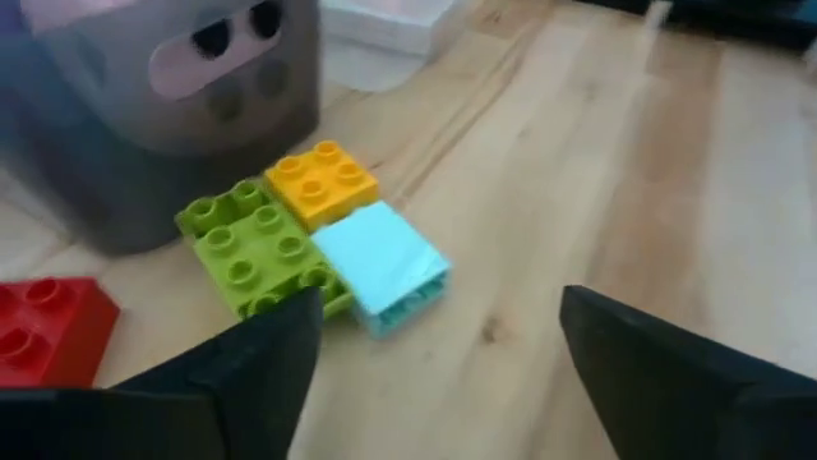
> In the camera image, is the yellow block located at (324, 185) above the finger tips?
yes
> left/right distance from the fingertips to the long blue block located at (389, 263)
left 1.7 centimetres
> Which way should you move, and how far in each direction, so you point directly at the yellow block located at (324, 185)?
left 4.2 centimetres, then up 2.0 centimetres
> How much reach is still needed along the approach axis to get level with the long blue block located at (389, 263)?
approx. 2.8 centimetres
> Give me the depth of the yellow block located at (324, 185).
approx. 15.1 centimetres
